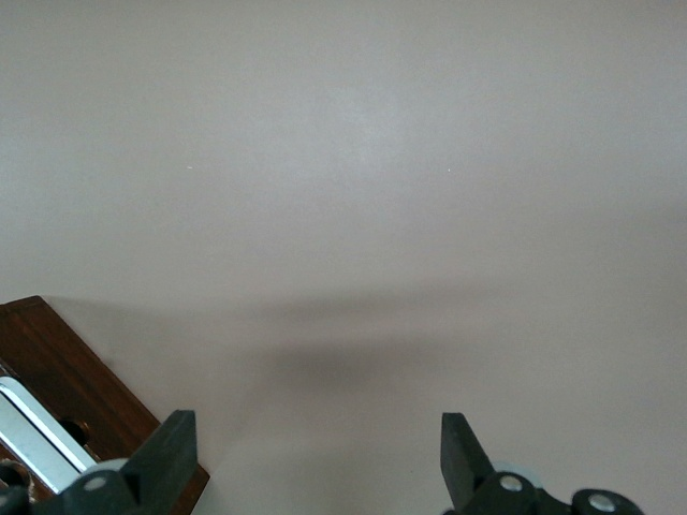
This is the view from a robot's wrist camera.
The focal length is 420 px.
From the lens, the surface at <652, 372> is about 58cm away.
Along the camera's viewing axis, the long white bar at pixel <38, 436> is 42cm out.
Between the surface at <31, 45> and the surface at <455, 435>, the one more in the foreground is the surface at <455, 435>.
